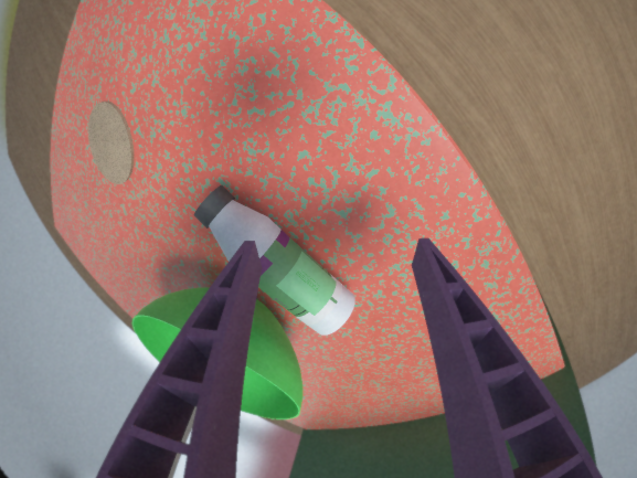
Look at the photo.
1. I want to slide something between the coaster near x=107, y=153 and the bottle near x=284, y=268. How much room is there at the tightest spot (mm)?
104
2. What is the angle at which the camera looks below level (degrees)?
52
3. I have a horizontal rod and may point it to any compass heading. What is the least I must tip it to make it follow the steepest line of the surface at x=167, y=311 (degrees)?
84
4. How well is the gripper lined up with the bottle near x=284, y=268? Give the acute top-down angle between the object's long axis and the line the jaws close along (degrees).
45
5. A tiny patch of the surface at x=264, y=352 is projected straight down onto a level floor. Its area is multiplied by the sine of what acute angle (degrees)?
13
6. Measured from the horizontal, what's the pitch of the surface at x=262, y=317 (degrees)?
54
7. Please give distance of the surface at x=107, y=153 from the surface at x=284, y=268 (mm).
225
